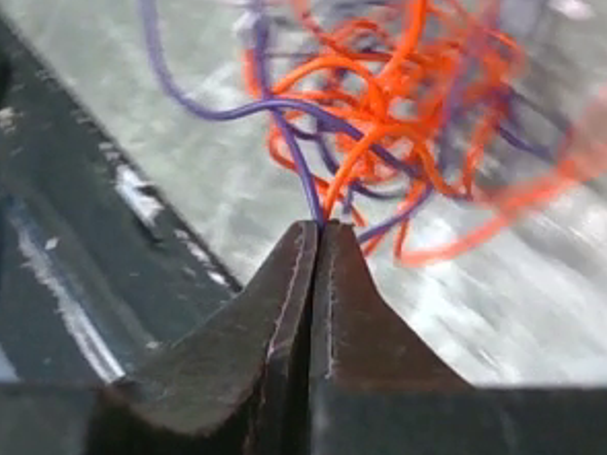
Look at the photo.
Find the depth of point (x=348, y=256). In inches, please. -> 5 inches
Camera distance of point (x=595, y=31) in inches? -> 8 inches
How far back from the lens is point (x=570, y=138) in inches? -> 8 inches
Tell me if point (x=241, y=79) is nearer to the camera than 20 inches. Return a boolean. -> true
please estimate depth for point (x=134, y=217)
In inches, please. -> 13 inches
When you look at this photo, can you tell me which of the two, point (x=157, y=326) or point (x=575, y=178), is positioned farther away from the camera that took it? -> point (x=157, y=326)
